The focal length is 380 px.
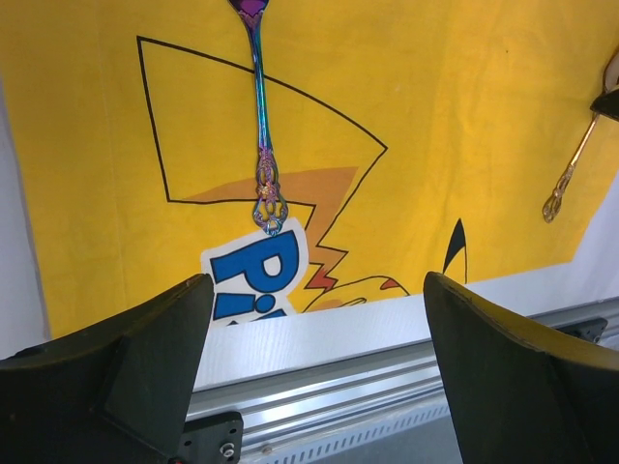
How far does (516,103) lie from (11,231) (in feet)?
1.213

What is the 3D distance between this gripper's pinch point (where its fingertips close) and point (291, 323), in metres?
0.187

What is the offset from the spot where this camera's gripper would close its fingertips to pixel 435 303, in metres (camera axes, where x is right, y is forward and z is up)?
(0.042, -0.017, -0.006)

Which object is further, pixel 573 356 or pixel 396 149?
pixel 396 149

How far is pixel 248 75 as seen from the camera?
0.216 meters

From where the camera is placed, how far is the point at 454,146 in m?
0.306

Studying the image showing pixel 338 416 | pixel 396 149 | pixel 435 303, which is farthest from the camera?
pixel 338 416

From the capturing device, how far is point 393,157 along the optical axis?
0.285m

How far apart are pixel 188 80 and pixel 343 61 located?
0.096 metres

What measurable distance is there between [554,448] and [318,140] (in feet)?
0.707

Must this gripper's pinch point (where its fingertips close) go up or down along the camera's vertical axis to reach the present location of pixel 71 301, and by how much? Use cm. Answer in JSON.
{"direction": "down", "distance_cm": 2.4}

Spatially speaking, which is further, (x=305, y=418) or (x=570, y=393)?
(x=305, y=418)

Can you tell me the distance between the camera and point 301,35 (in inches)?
8.59

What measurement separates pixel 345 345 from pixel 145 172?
248 mm

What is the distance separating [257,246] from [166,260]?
62 millimetres

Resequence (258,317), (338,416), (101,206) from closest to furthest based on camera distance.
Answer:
(101,206) < (258,317) < (338,416)

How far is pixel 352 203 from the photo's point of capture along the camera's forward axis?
0.290 m

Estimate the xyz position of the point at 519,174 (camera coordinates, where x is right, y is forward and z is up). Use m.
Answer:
(0.197, 0.359, 0.056)

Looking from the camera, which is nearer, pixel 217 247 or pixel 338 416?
pixel 217 247

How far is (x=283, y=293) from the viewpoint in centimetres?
30.5

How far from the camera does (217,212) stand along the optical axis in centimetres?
24.8

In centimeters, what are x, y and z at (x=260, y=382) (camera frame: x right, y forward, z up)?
(-5.0, 34.8, -13.8)

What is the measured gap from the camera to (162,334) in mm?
102

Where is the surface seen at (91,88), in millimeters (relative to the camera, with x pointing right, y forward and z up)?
(-112, 188, 73)

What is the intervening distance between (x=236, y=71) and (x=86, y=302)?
17.1 centimetres

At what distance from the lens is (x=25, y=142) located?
187 millimetres

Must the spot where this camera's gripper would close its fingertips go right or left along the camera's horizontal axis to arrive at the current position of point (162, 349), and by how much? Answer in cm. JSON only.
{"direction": "left", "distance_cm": 4.2}
